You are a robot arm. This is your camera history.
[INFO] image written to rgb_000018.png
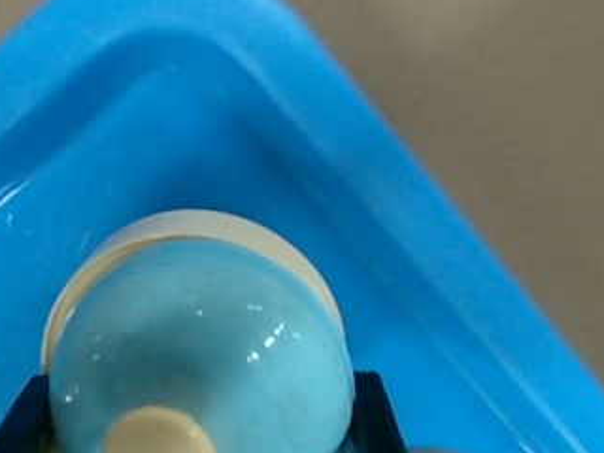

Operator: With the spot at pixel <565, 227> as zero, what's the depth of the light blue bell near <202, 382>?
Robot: -6.7 centimetres
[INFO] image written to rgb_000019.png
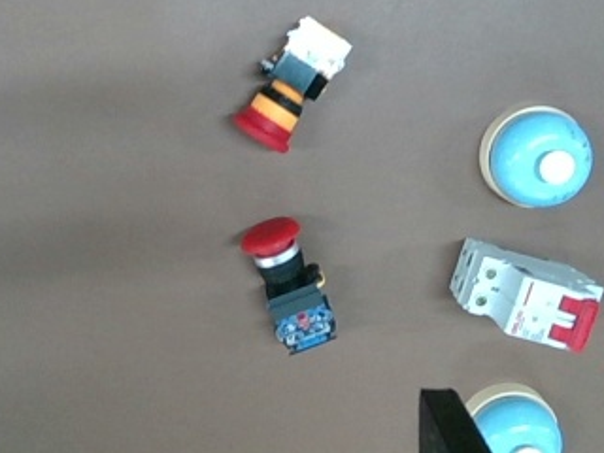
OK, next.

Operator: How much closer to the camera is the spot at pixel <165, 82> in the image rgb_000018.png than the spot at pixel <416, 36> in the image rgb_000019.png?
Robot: 27.7 centimetres
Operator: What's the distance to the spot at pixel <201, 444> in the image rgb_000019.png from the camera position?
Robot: 50.6 centimetres
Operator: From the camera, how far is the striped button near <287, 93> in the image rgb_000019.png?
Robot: 42.1 centimetres
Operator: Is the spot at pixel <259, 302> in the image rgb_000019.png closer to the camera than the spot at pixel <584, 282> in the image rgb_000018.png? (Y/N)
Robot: N
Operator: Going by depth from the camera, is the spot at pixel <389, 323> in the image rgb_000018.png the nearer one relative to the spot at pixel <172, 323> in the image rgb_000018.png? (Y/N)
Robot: N
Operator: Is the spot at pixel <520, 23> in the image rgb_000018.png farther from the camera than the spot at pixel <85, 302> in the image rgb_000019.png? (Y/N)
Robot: N
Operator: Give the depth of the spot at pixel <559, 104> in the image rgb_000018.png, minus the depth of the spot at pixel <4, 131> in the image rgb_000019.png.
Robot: -25.4 centimetres
